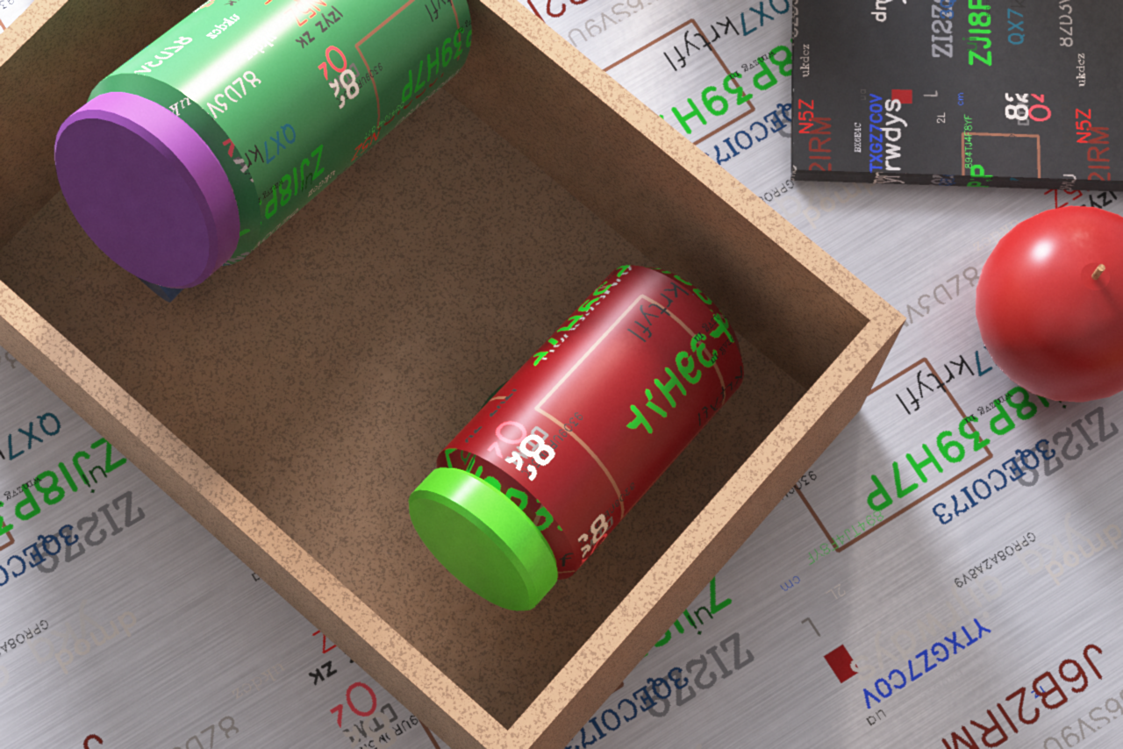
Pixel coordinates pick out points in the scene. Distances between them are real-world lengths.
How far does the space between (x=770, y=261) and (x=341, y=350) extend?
0.603ft

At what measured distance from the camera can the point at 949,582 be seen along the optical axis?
894 millimetres

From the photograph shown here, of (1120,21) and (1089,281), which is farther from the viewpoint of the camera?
(1120,21)

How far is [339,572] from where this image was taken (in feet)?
2.92

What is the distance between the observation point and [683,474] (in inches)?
35.48

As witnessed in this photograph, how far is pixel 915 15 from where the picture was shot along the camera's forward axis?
0.95 m

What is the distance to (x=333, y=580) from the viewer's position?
0.77 meters

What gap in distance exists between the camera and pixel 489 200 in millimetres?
930

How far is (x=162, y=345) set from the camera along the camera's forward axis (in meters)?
0.91

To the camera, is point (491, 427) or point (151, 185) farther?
point (491, 427)

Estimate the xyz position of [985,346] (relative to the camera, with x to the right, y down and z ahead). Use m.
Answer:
(0.160, -0.010, 0.896)

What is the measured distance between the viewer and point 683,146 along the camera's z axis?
81.2 cm

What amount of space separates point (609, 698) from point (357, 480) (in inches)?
4.95

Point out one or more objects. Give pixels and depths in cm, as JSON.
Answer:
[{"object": "jar", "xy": [245, 123], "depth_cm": 74.8}]

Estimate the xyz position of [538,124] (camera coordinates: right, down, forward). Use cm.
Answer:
(-0.9, -9.4, 89.0)

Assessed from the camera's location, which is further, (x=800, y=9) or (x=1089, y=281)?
(x=800, y=9)

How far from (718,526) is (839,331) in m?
0.10

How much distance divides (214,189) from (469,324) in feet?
0.64
